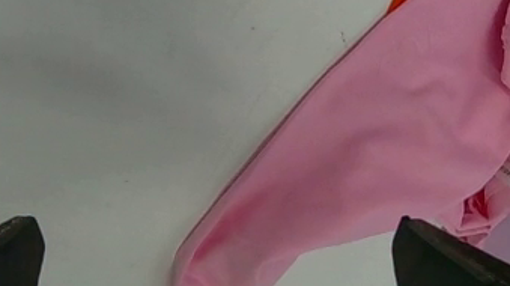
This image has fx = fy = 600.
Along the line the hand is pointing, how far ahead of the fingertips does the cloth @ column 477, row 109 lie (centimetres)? 14.6 centimetres.
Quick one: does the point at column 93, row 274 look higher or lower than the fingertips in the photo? Lower.
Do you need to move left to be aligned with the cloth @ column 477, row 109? No.
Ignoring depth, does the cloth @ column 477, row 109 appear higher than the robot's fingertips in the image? Yes.
